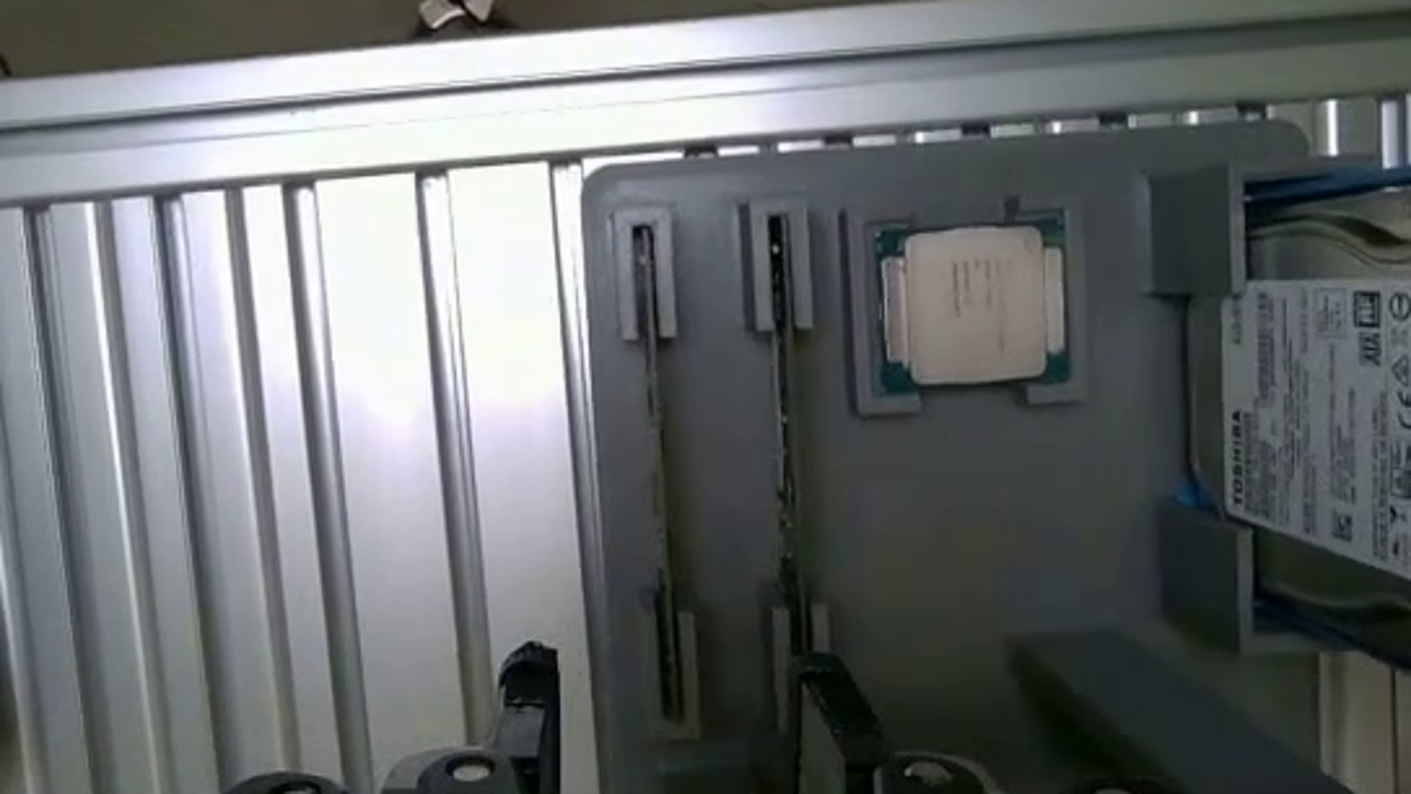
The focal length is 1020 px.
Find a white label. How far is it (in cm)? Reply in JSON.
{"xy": [1316, 348], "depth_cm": 22.9}
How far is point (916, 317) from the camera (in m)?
0.278
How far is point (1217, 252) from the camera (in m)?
0.257
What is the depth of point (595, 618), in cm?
31.0
